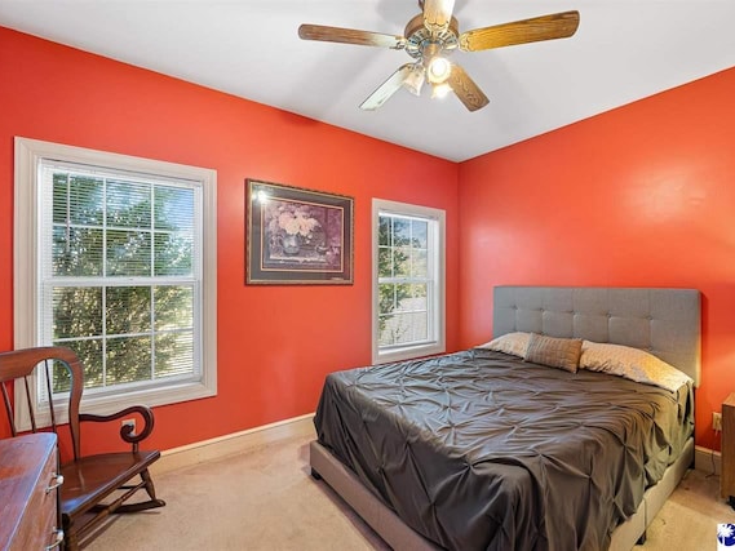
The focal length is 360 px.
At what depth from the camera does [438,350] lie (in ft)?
13.3

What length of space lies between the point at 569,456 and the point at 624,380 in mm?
1339

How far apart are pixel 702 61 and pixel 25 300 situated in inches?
172

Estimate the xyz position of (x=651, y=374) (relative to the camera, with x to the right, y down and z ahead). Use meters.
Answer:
(1.85, 0.64, 2.22)

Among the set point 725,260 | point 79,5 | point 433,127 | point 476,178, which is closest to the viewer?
point 79,5

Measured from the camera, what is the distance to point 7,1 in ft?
6.28

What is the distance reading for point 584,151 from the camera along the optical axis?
120 inches

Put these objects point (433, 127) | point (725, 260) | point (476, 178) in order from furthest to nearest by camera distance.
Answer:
point (476, 178) → point (433, 127) → point (725, 260)

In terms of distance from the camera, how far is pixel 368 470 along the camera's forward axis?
6.18 ft

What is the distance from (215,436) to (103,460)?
2.52 ft

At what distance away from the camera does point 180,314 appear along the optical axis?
8.89 feet

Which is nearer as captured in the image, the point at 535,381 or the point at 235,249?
the point at 535,381

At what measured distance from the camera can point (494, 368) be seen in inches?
106

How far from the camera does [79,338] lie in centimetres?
237

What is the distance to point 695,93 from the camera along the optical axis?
94.7 inches

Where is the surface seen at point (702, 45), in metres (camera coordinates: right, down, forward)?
(2.02, -1.39, 2.05)

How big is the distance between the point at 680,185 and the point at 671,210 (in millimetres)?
189

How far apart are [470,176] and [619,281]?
1.96 metres

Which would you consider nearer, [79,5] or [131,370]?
[79,5]

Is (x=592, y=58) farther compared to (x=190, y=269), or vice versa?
(x=190, y=269)

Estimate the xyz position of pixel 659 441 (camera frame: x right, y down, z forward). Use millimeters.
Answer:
(1590, 905, 1860)

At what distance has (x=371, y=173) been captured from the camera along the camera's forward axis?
3.54m

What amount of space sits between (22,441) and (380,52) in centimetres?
248
